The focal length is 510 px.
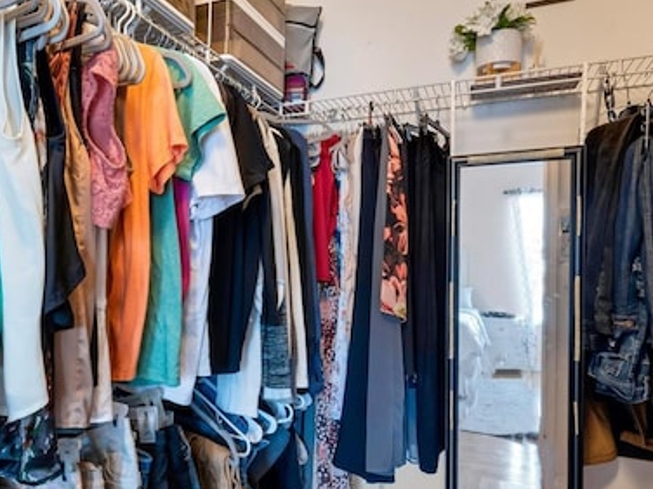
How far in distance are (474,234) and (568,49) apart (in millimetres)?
742

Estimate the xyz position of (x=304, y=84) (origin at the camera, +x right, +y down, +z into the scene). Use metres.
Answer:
(-0.10, -0.64, 2.04)

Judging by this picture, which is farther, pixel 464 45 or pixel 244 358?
pixel 464 45

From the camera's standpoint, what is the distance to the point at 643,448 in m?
1.79

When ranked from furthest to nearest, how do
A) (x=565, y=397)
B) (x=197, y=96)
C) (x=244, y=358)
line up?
(x=565, y=397) → (x=244, y=358) → (x=197, y=96)

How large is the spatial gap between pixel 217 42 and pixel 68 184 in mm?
935

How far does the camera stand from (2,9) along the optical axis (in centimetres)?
68

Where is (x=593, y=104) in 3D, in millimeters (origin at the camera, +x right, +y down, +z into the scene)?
(895, -482, 1942)

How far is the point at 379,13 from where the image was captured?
215 cm

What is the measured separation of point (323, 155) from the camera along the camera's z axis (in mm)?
1705

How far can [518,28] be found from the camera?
6.06ft

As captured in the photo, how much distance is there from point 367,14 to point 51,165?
5.73ft

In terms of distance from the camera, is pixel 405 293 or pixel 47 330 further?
pixel 405 293

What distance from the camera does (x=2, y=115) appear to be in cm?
68

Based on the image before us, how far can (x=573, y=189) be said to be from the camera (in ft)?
5.76

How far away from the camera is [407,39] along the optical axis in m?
2.11

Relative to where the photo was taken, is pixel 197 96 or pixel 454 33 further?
pixel 454 33

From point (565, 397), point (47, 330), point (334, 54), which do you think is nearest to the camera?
point (47, 330)

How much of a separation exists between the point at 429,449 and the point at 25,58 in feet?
5.21

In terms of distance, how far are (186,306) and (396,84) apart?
1.45 meters

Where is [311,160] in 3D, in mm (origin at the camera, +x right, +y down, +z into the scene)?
(-59, -283, 1737)

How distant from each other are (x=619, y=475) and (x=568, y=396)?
402 millimetres

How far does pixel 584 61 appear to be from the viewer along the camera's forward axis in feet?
6.40
